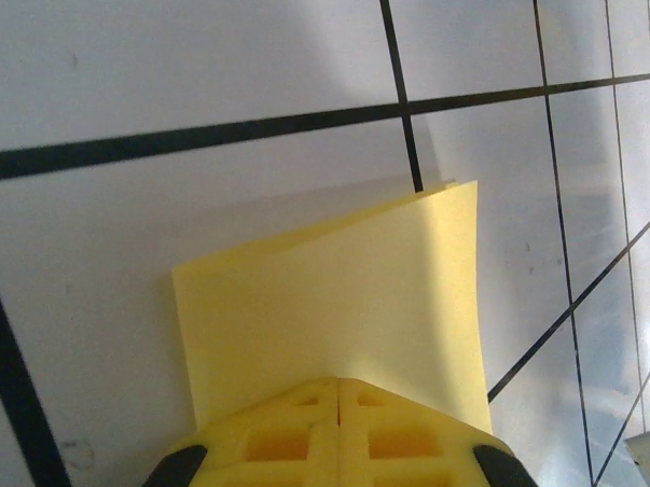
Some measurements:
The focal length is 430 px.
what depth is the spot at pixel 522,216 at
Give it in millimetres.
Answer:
164mm.
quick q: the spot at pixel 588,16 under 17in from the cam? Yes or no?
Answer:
Yes.
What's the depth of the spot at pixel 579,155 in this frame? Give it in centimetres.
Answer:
20.6cm.
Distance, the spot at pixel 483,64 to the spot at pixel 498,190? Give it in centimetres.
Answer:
4.4cm.
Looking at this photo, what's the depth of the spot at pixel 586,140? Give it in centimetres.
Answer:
21.3cm.
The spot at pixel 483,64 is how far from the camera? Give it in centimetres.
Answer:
14.6cm.
